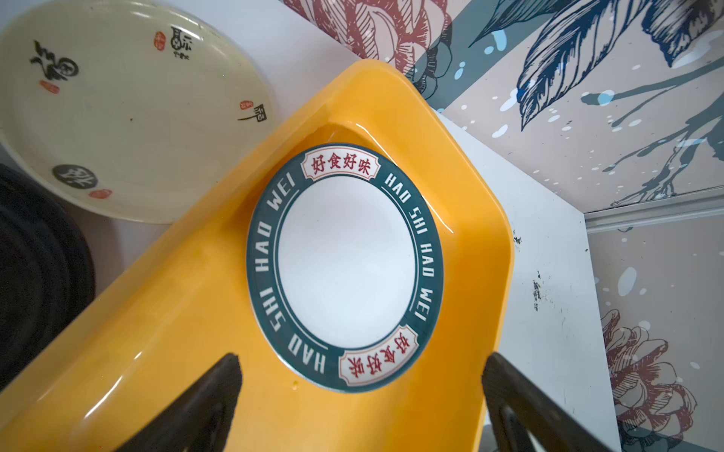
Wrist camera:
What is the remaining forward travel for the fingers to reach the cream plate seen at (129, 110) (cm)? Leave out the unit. 12.9
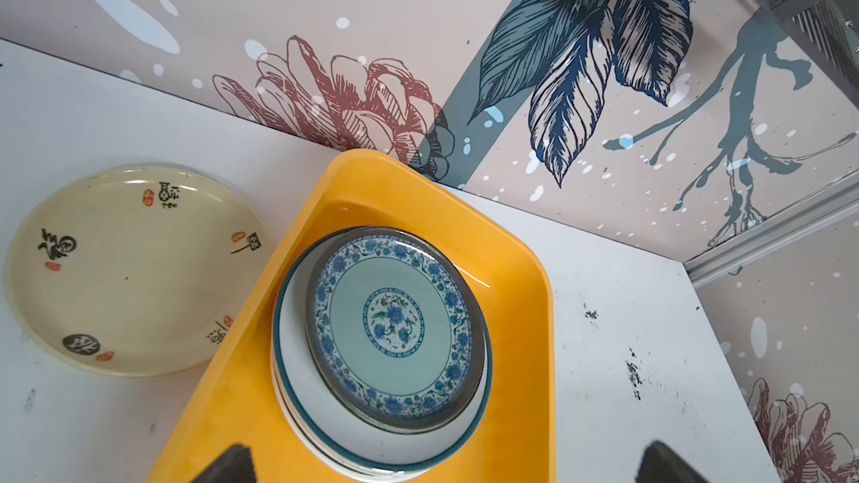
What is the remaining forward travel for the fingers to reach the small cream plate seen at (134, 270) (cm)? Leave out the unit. 18.4
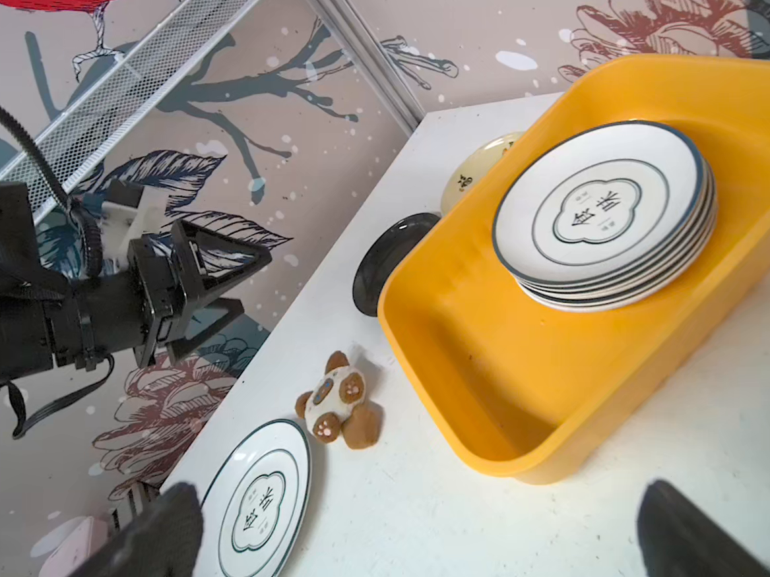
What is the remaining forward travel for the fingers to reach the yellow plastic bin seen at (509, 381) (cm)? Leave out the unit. 23.2
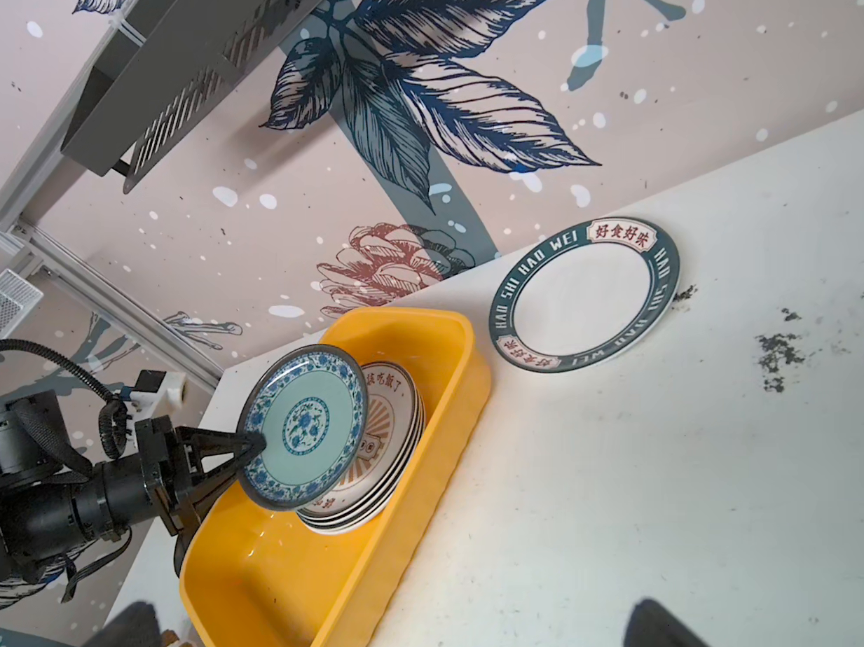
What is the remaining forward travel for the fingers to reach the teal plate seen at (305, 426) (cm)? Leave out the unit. 31.4
